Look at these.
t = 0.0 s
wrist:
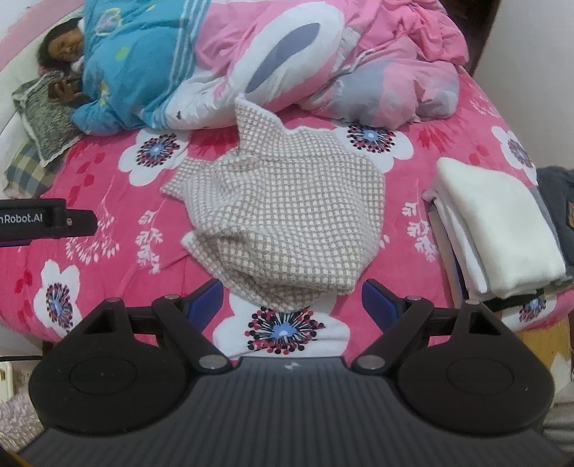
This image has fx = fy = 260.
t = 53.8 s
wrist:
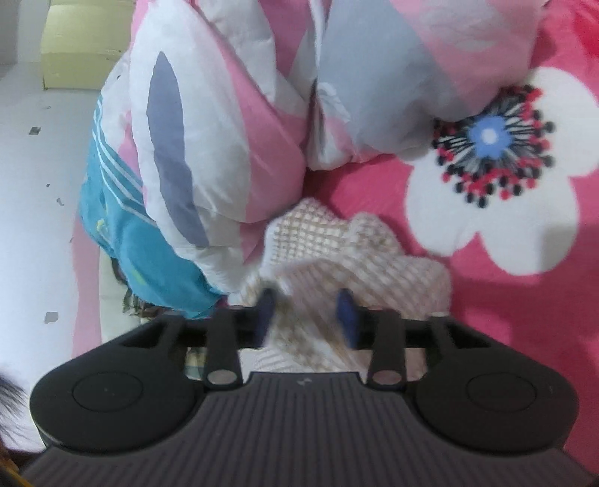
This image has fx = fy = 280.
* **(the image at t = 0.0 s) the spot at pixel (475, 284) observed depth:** 36.4 centimeters
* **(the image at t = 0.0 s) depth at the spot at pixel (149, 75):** 58.7 centimeters
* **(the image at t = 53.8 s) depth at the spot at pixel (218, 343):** 7.4 centimeters
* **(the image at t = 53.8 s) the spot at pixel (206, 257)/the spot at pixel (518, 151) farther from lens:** the spot at pixel (206, 257)
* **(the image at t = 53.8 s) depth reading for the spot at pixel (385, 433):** 4.1 centimeters
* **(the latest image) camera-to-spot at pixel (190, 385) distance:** 5.3 centimeters
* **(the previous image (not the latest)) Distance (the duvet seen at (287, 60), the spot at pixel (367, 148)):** 30.0 centimeters
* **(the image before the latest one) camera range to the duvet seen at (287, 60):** 55.3 centimeters
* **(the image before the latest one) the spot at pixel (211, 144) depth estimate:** 66.9 centimeters
